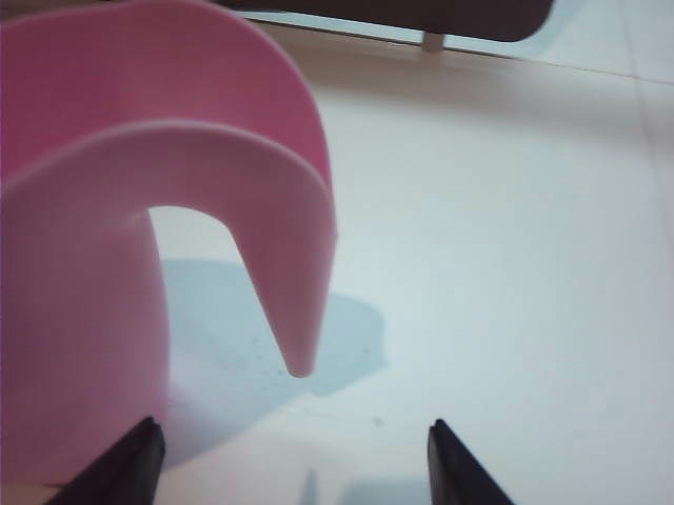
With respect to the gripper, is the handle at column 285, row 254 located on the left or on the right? left
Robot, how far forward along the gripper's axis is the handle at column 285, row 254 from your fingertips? 6.5 cm
